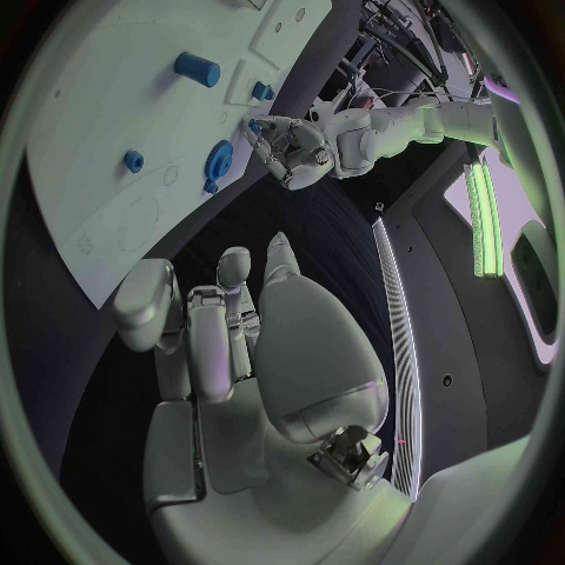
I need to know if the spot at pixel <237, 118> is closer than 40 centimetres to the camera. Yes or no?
Yes
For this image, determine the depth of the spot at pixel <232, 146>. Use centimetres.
~22.7 centimetres
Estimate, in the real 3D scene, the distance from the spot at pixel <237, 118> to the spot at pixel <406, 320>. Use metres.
~2.173 metres
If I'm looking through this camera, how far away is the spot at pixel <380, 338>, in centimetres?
~138.1 centimetres
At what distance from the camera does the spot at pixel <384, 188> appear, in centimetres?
~242.0 centimetres
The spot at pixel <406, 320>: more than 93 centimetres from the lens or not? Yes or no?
Yes
